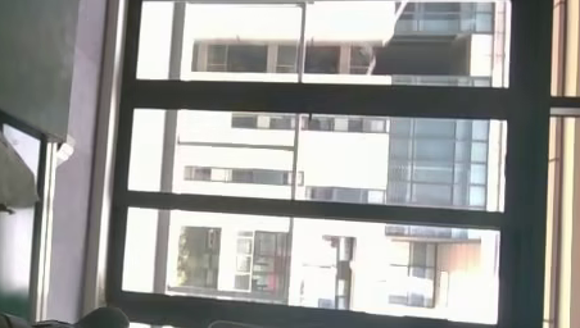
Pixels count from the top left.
Prompt: Range to pixel (426, 144)?
Response: Approx. 2.50 meters.

Prompt: What's the as-the-crow-flies distance from pixel (426, 144) to pixel (563, 133)?
Response: Approx. 0.50 meters.

Prompt: Range to pixel (492, 46)?
Response: Approx. 2.53 meters.

Prompt: How far away does pixel (241, 274) sit from the point where this was shot?
Response: Approx. 2.49 meters.

Prompt: What's the distance to pixel (425, 186) from the camera position?
Response: Approx. 2.46 meters.

Prompt: Estimate the distance between the camera and pixel (247, 105).
Response: Approx. 2.64 meters.

Prompt: Pixel (563, 133) is how far from the camera?
Response: Approx. 2.41 meters.

Prompt: What is the distance between the camera and pixel (471, 268)?
Response: Approx. 2.37 meters.

